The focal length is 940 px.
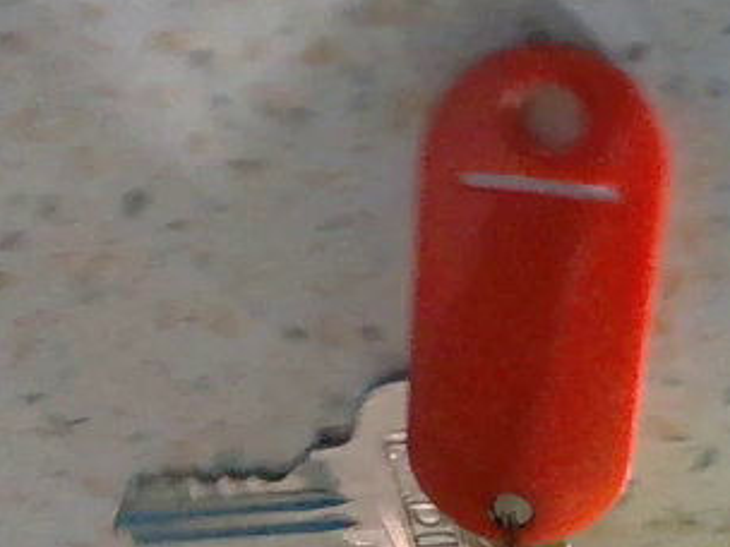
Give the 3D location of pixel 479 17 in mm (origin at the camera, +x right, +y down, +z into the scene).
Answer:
(10, -21, 78)

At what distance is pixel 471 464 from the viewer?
0.090 m

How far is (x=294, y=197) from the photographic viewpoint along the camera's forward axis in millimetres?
91

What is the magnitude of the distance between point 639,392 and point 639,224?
0.059ft

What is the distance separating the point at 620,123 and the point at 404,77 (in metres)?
0.019

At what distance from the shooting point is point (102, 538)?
0.119m

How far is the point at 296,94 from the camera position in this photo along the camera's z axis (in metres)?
0.086

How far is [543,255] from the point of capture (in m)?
0.080

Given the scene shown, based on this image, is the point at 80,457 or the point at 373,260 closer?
the point at 373,260

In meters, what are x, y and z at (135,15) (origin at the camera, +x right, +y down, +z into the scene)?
(-0.020, -0.023, 0.087)

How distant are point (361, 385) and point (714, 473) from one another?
37mm

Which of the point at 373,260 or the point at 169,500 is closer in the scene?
the point at 373,260

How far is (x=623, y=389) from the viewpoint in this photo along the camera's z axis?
0.085 meters

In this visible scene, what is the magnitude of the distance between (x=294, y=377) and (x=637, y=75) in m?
0.047

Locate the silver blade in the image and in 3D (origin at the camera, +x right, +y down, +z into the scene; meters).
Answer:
[246, 502], at (-0.013, 0.026, 0.109)

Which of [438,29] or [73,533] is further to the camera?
[73,533]

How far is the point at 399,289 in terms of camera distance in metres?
0.092

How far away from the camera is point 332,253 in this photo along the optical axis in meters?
0.092
